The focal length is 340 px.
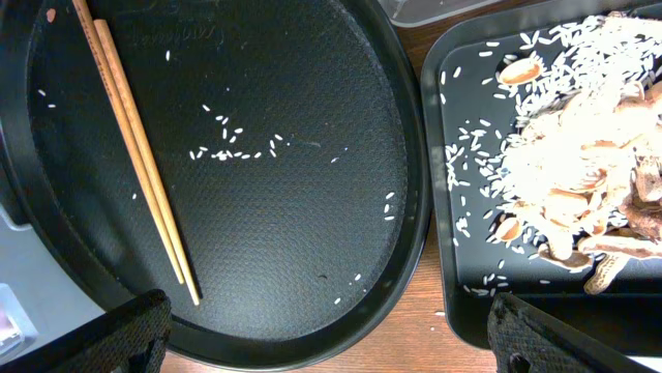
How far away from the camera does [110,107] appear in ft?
0.87

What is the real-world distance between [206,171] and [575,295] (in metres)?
0.27

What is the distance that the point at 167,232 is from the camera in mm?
291

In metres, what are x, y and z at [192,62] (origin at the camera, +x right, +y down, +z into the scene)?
(-0.095, -0.086, 0.234)

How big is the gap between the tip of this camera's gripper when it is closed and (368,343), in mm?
213

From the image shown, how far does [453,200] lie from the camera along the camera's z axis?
0.22m

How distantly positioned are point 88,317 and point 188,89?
271mm

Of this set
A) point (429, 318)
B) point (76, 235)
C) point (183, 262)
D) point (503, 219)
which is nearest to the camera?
point (503, 219)

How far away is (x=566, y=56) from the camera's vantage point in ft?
0.58

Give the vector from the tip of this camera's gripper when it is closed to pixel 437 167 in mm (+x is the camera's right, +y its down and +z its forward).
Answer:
(67, -46, 111)

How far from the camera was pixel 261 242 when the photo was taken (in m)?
0.27

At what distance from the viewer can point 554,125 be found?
184mm

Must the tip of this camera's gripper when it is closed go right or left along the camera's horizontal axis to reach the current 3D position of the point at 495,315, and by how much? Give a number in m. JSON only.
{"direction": "right", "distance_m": 0.046}

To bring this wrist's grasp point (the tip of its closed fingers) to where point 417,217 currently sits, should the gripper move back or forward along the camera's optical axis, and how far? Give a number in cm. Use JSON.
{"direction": "forward", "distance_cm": 12.0}

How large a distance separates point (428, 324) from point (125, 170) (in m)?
0.28

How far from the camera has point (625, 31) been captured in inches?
6.57

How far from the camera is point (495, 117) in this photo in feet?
0.64

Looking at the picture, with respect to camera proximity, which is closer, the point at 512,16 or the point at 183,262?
the point at 512,16

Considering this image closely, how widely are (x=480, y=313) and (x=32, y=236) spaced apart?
1.283 feet

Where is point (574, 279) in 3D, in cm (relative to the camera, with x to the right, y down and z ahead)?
(15.8, 6.0, 21.4)

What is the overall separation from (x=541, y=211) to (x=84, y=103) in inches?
13.63

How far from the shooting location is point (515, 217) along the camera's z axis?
0.21 meters

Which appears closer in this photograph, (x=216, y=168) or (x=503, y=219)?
(x=503, y=219)

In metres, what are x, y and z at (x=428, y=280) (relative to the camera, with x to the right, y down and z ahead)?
(0.074, 0.069, 0.246)

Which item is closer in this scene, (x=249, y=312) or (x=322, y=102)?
(x=322, y=102)

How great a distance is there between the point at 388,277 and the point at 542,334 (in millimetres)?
173

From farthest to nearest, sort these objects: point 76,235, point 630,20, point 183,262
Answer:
point 76,235 > point 183,262 > point 630,20
